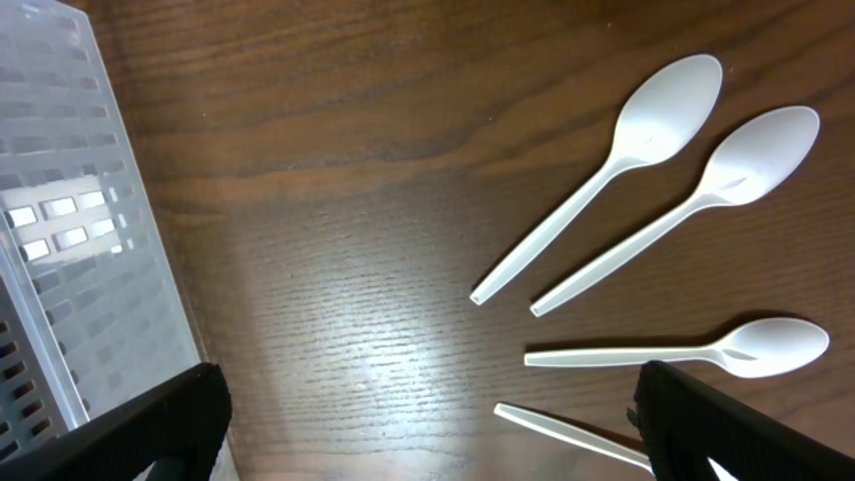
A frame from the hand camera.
Comparing the pale utensil located at [776, 345] with the white spoon located at [665, 111], the fingertips are nearer to the white spoon.
